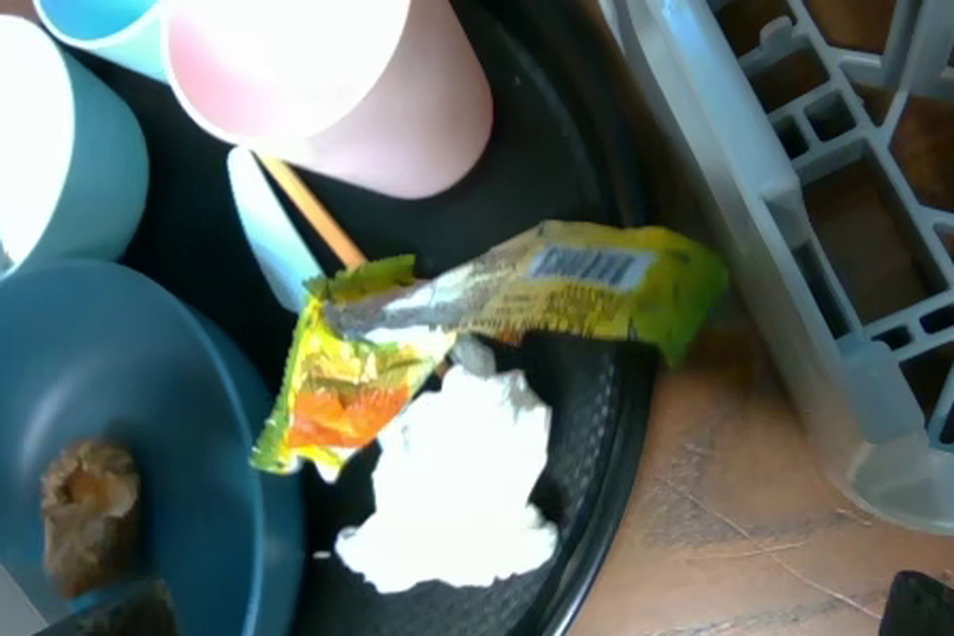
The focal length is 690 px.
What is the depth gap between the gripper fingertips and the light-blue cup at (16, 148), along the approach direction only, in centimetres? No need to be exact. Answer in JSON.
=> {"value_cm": 26}
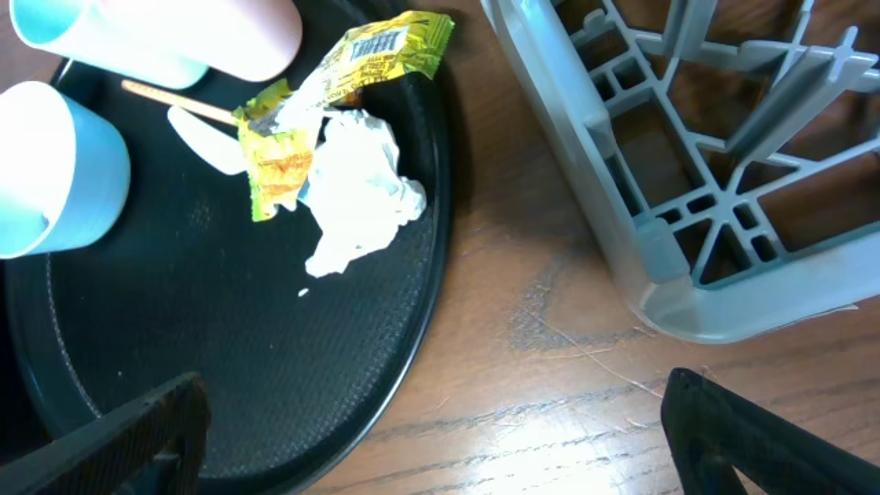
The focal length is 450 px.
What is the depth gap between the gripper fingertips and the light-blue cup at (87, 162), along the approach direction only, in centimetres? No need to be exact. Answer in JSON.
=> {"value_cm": 20}
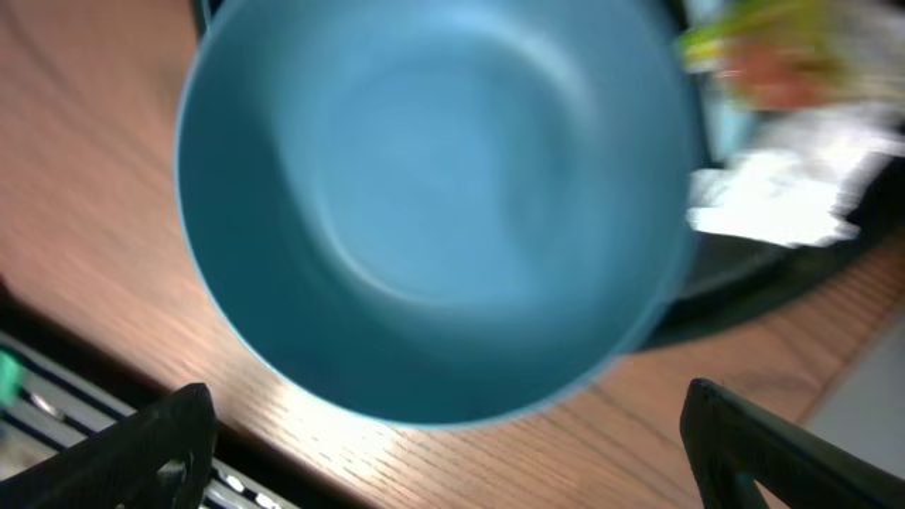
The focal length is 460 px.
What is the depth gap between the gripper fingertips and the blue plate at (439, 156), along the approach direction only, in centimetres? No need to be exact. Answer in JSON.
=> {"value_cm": 15}
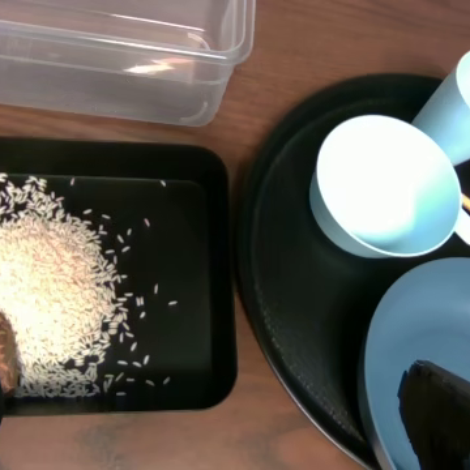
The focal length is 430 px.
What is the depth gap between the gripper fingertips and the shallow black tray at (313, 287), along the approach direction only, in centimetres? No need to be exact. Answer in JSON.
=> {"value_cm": 21}
